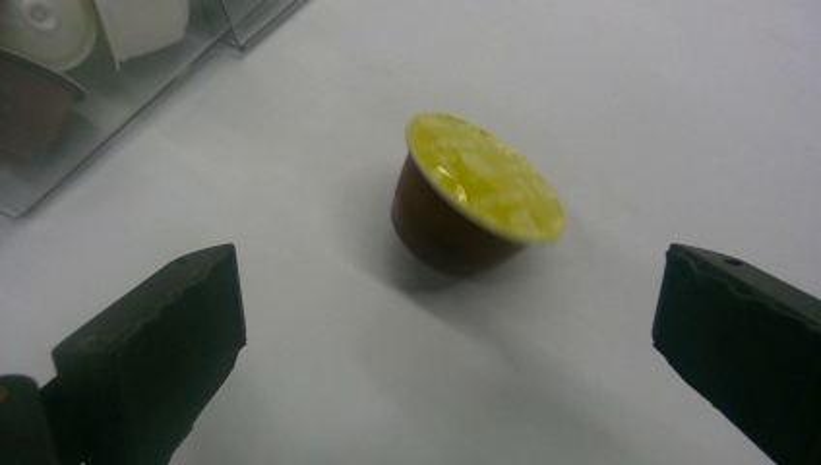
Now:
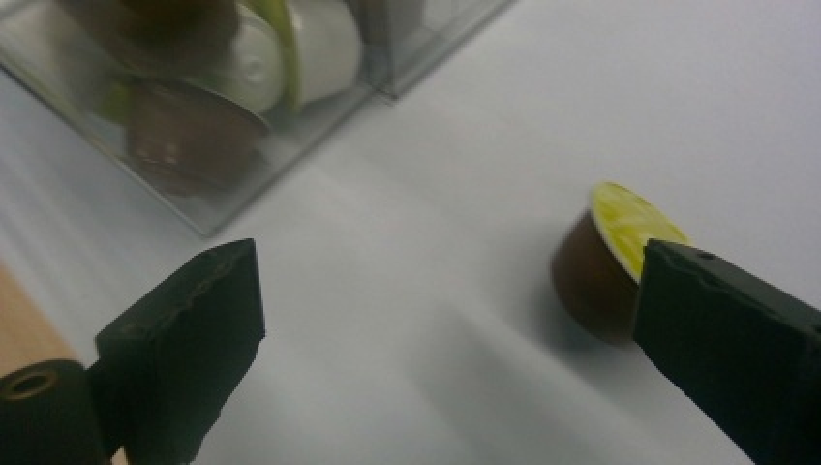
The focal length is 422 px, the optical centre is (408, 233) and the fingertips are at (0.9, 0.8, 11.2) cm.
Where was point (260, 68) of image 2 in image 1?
[48, 13]
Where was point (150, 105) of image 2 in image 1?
out of view
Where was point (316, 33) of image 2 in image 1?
out of view
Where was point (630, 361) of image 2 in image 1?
[479, 289]
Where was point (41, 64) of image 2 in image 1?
out of view
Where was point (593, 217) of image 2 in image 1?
[412, 156]
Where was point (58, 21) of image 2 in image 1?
out of view
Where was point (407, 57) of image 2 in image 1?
[254, 3]
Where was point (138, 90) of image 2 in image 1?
out of view
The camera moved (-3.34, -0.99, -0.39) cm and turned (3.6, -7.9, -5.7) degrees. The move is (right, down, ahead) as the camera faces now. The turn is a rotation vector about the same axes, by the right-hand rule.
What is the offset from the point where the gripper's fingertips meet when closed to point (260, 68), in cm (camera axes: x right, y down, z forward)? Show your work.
Match in image 1: (48, 13)
Lens distortion: small
Corrected for the turn = (48, 13) rotated by (-3.6, 7.9, 5.7) degrees = (166, 37)
Disparity in x = 166 - 260 = -94 px
Pixels from centre = 166 - 408 = -242 px
Depth = (focal length * move right - pixels from centre * move ahead) / disparity = (422 * (-3.34) - (-242) * (-0.39)) / (-94) = (-1409.48 - 94.38) / (-94) = -1503.86 / (-94) = 16.0 cm
Right of the camera = (x - centre x) * depth / focal length = (260 - 408) * 16.0 / 422 = -5.6 cm
Down from the camera = (y - centre y) * depth / focal length = (68 - 233) * 16.0 / 422 = -6.3 cm
Offset = (right, down, depth) - fingertips = (-5.6, -6.3, 16.0) - (0.9, 0.8, 11.2) = (-6.5, -7.1, 4.8) cm
Between the fingers? no
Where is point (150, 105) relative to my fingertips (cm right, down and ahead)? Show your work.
Match in image 1: out of view, so can't triangulate
Estimated depth: about 13.7 cm
Right of the camera = (x - centre x) * depth / focal length = (150 - 408) * 13.7 / 422 = -8.4 cm
Down from the camera = (y - centre y) * depth / focal length = (105 - 233) * 13.7 / 422 = -4.2 cm
Offset = (right, down, depth) - fingertips = (-8.4, -4.2, 13.7) - (0.9, 0.8, 11.2) = (-9.3, -5.0, 2.5) cm
Between the fingers? no
